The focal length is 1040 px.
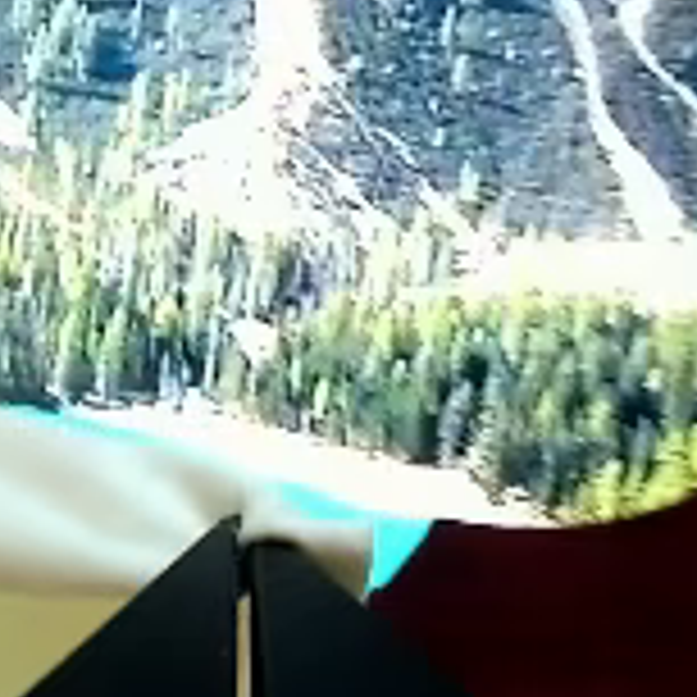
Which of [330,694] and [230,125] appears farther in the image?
[230,125]

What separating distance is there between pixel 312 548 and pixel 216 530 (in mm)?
15

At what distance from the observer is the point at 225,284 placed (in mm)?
356

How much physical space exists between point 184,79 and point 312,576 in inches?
10.02

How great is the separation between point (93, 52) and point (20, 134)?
0.04 metres

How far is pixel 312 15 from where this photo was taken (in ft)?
1.19

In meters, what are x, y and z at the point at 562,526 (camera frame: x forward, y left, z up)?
(0.290, -0.058, -0.048)

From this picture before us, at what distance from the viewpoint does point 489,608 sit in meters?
0.28

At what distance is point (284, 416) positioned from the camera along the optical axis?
1.169 feet

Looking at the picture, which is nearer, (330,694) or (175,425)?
(330,694)

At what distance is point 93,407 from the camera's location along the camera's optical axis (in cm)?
34.4

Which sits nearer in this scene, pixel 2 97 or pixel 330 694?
pixel 330 694

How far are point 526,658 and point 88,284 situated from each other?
183 millimetres

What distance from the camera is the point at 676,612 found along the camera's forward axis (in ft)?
0.92

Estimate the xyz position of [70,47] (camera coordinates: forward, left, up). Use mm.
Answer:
(349, 93, 101)

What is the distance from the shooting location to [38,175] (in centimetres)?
34.6

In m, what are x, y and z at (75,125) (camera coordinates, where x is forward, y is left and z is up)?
(0.349, 0.092, 0.075)

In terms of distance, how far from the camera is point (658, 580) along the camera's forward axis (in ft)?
0.93

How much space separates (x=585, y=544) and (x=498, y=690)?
0.05 m

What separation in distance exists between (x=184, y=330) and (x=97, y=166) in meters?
0.06

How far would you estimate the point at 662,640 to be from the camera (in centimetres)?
27.9
